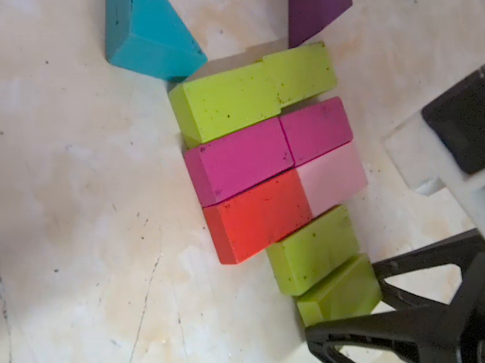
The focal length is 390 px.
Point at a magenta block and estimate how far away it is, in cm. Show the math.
Location: (248, 155)
Edges: (228, 134), (249, 187)
Size in pixels = √((249 - 228)² + (187 - 134)²) = 57 px
True size ≈ 2.8 cm
Depth = focal length × true size / size in pixels = 390 × 2.8 / 57 = 19.2 cm
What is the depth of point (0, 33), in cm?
16.5
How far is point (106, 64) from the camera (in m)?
0.189
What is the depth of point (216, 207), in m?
0.194
